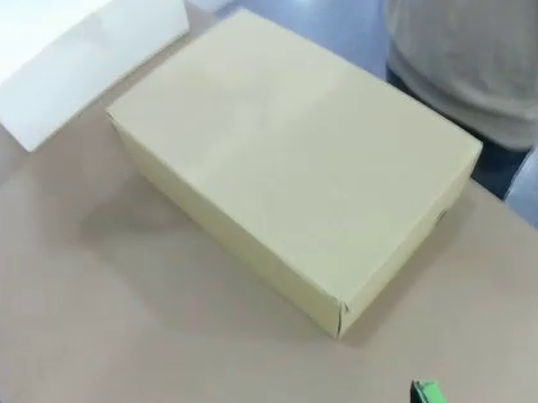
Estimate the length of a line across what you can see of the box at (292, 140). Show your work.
Actual size ≈ 23.4 cm
Endpoints: (214, 235), (355, 67)
Size in pixels = √((355 - 214)² + (235 - 67)²) = 219 px
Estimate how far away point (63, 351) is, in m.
0.49
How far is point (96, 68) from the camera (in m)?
0.61
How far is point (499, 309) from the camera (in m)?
0.47
